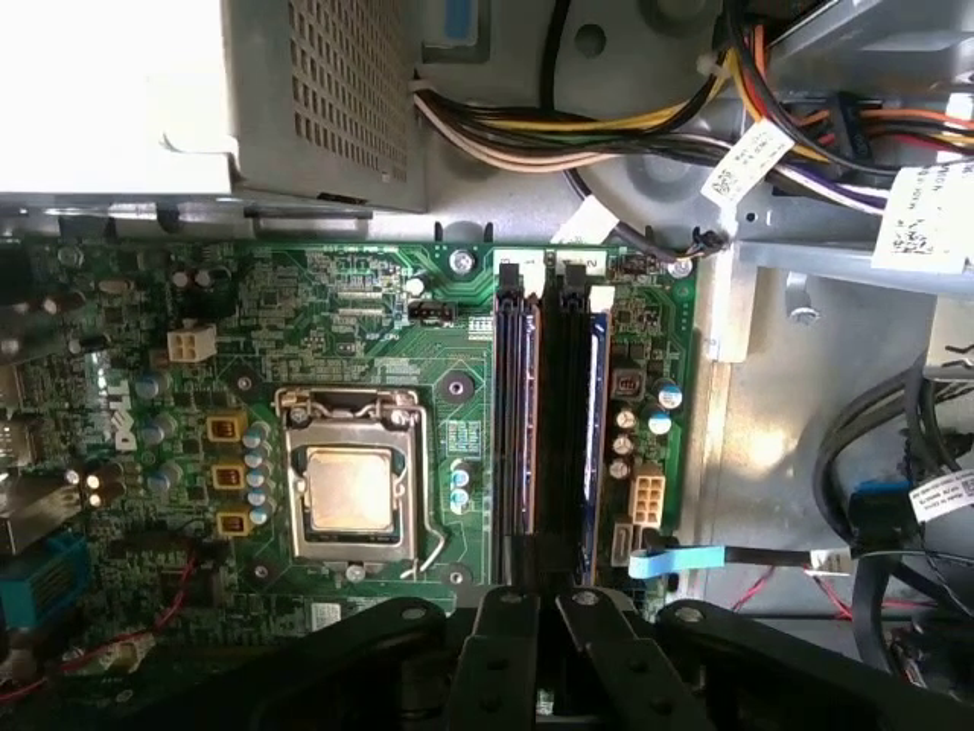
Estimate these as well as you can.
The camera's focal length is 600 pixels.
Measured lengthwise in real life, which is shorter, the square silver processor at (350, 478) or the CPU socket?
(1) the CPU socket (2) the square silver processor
2
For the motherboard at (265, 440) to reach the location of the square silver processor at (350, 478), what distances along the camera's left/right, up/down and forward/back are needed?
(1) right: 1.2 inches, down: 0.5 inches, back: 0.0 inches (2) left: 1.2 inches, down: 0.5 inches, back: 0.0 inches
1
